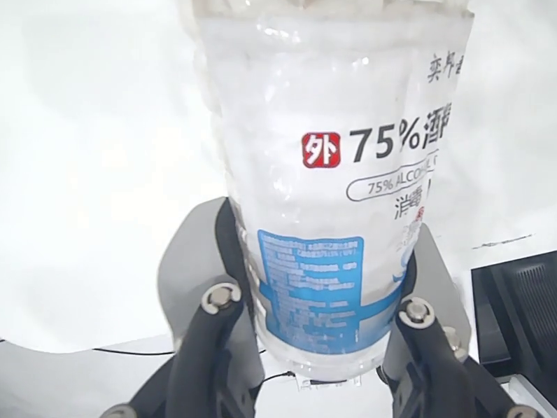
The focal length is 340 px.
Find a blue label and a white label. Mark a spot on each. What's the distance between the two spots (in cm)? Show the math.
Blue label: at (311, 288), depth ~ 9.1 cm
White label: at (336, 113), depth ~ 6.4 cm
Offset in the image plane ~ 3.9 cm
Depth offset = 9.1 - 6.4 = 2.7 cm
Total distance = sqrt(offset in the image plane**2 + depth offset**2) = sqrt(3.9**2 + 2.7**2) = 4.7 cm
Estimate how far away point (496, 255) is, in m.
0.212
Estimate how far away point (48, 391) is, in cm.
128.3
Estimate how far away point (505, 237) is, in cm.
20.5
